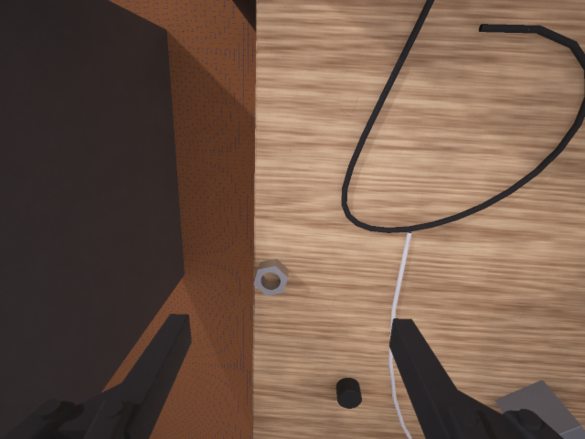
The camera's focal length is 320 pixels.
> Quick check: how far is the cube @ (545, 408) from point (218, 252)? Measure in centimeters.
Around 92.4cm.
> what depth is point (218, 252) at
Measure in centimeters.
It's about 111.0cm away.
> Which one is closer up, the cylinder @ (348, 392) or point (234, 135)?
Closer: the cylinder @ (348, 392)
